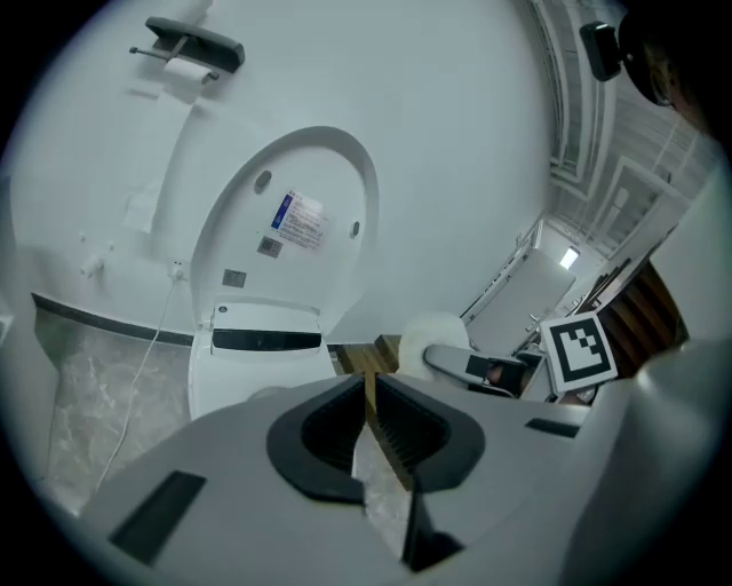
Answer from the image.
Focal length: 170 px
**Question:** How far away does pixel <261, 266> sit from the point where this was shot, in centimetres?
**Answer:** It's 36.7 centimetres away.

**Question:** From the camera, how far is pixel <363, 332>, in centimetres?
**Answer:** The camera is 121.0 centimetres from pixel <363, 332>.

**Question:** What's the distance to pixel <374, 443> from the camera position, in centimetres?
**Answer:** Roughly 79.5 centimetres.

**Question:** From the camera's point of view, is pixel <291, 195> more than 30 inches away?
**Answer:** no

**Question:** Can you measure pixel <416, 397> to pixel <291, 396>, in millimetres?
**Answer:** approx 62 millimetres

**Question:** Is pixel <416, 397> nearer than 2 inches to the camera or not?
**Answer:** no

